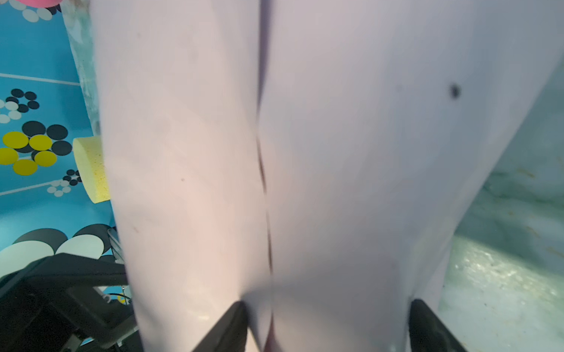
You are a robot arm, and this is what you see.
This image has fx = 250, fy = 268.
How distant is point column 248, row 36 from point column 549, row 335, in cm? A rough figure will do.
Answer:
15 cm
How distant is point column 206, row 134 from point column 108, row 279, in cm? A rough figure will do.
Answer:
14 cm
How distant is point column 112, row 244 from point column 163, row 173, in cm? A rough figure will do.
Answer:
65 cm
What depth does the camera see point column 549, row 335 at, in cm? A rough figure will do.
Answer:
9 cm
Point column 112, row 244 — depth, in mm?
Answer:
631 mm
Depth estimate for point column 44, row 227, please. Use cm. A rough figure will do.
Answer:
56 cm
